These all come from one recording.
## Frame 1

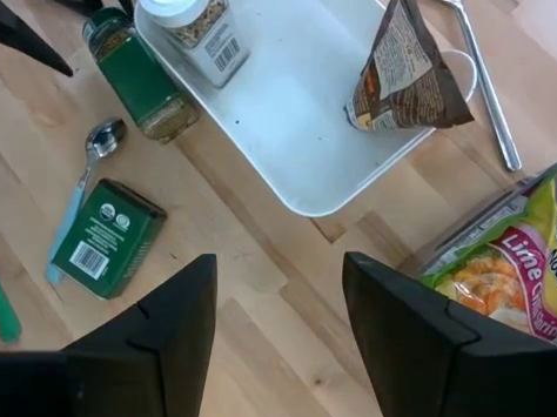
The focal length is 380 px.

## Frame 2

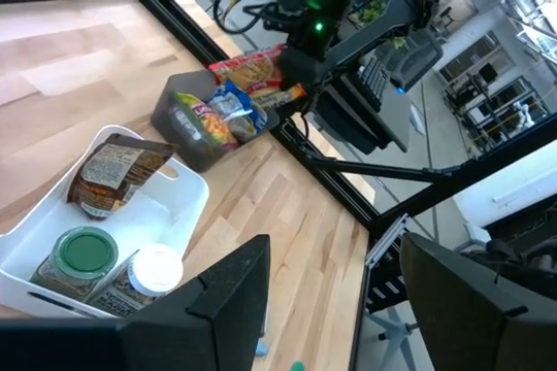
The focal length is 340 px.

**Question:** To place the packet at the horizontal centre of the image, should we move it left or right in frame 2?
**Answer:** right

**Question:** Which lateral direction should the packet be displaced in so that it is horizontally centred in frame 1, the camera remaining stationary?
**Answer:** left

